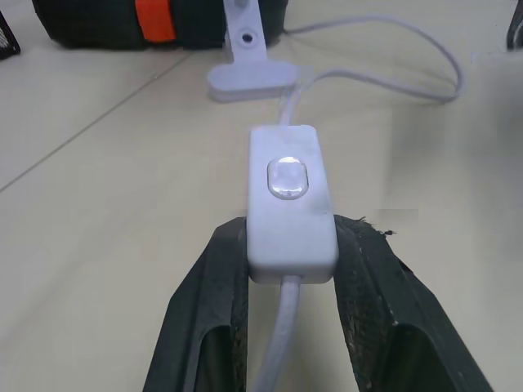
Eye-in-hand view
What's the grasp width for the small white switch located at [288, 181]? (Unit: inches)
Answer: 0.4 in
the depth at the small white switch located at [288, 181]? (Unit: inches)
Answer: 3.6 in
